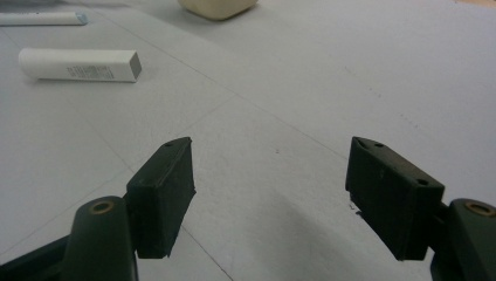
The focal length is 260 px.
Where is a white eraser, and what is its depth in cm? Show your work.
Location: (46, 63)
Edge pixels: (79, 79), (80, 50)
Size in the image = √((80 - 79)² + (79 - 50)²) = 29 px
True size ≈ 2.3 cm
Distance = focal length × true size / size in the image = 260 × 2.3 / 29 = 20.6 cm
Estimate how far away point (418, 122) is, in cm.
17.4
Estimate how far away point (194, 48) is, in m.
0.242
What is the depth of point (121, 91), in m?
0.201
